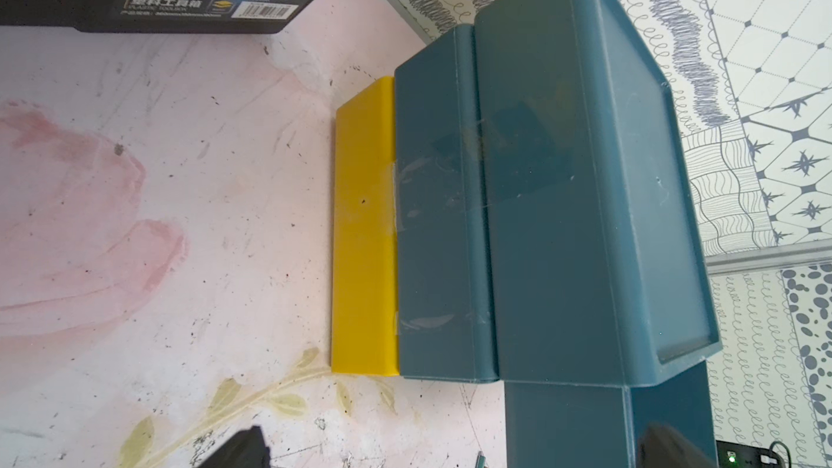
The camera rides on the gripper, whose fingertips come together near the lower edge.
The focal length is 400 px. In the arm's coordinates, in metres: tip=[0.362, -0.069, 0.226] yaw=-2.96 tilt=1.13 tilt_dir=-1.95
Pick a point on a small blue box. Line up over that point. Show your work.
Small blue box: pixel (600, 284)
Where the gripper would land: (177, 429)
Error right in the picture ≈ 0.084 m
Error up in the picture ≈ 0.055 m
Picture right, in the arm's axes = (cos(yaw), sin(yaw)) = (cos(-2.96), sin(-2.96)) = (-0.984, -0.181)
Picture up, in the arm's axes = (-sin(yaw), cos(yaw)) = (0.181, -0.984)
Move = error right × picture right + error up × picture up = 0.084 × (-0.984, -0.181) + 0.055 × (0.181, -0.984) = (-0.073, -0.069) m
Target = tip + move = (0.362, -0.069) + (-0.073, -0.069) = (0.289, -0.138) m
Length of the move = √((-0.073)² + (-0.069)²) = 0.100 m
Already lined up (within 0.02 m)? 0.100 ≥ 0.02, so no
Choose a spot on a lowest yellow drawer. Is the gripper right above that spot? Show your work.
Lowest yellow drawer: pixel (365, 282)
Where the gripper would land: (177, 429)
Error right in the picture ≈ 0.077 m
Error up in the picture ≈ 0.086 m
Picture right, in the arm's axes = (cos(yaw), sin(yaw)) = (cos(-2.96), sin(-2.96)) = (-0.984, -0.181)
Picture up, in the arm's axes = (-sin(yaw), cos(yaw)) = (0.181, -0.984)
Move = error right × picture right + error up × picture up = 0.077 × (-0.984, -0.181) + 0.086 × (0.181, -0.984) = (-0.060, -0.099) m
Target = tip + move = (0.362, -0.069) + (-0.060, -0.099) = (0.302, -0.168) m
Length of the move = √((-0.060)² + (-0.099)²) = 0.116 m
Lined up (within 0.02 m)? 0.116 ≥ 0.02, so no
